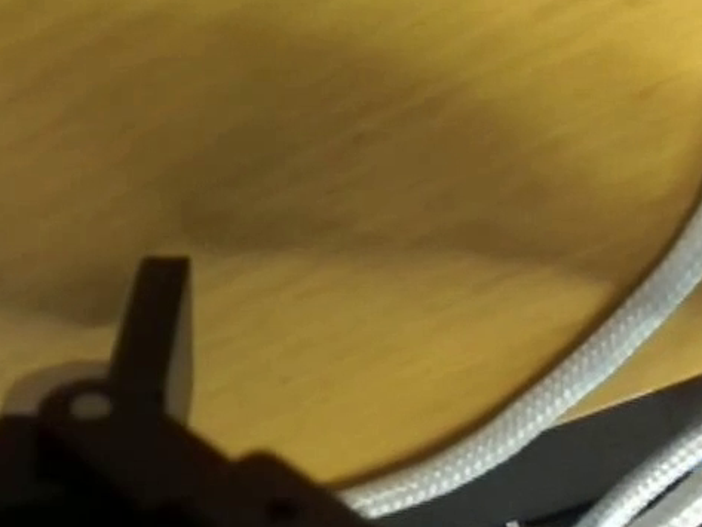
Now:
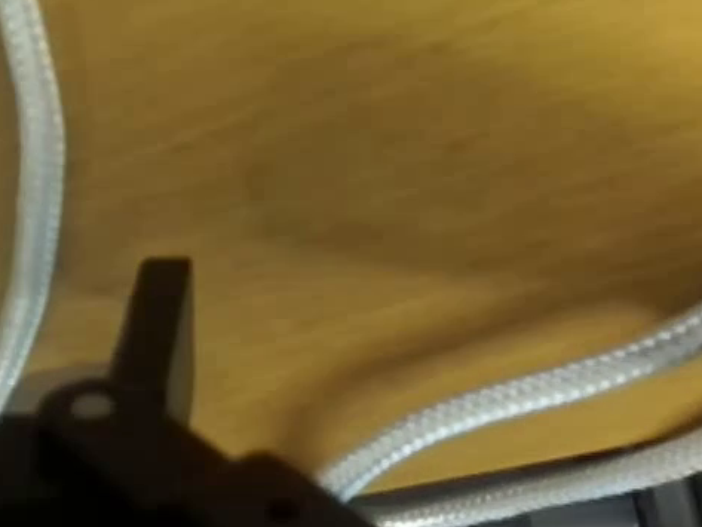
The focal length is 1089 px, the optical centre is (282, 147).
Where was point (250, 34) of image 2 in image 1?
[437, 16]
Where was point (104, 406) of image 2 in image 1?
on the gripper
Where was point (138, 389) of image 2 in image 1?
on the gripper
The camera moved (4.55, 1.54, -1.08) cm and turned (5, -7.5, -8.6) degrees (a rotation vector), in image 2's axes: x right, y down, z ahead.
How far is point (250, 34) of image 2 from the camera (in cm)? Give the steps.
Match in image 1: (437, 16)
Lens distortion: small
With the camera's turn undone = (437, 16) rotated by (-5, 7.5, 8.6) degrees = (596, 145)
Shift in x = 596 - 250 = 346 px
Pixels from centre = 596 - 282 = 314 px
Depth = (focal length * move right - pixels from centre * move ahead) / shift = (1089 * 4.55 - 314 * (-1.08)) / 346 = (4954.95 - (-339.12)) / 346 = 5294.07 / 346 = 15.3 cm
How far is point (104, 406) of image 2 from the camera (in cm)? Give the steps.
Match in image 1: it moves with the camera, so can't triangulate
Depth ~ 11.4 cm
